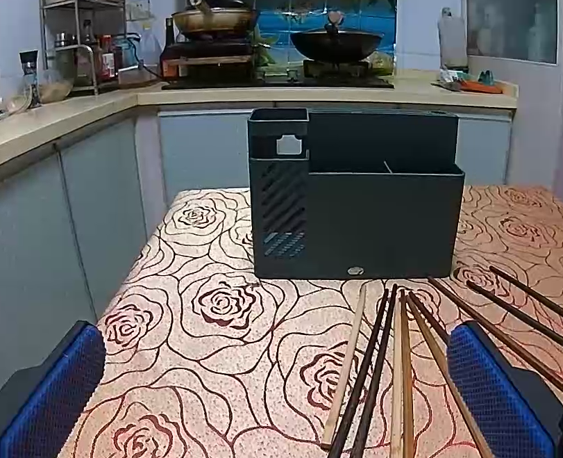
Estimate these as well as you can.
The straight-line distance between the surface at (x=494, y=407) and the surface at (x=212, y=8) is 143.5 cm.
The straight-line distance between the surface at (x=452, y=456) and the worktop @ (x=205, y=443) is 15.6 cm.
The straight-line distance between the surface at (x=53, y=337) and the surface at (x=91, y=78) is 89.3 cm.
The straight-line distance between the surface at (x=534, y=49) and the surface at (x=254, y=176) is 108.2 cm.
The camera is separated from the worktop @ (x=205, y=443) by 24.6 cm.
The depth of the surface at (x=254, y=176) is 39.7 cm.
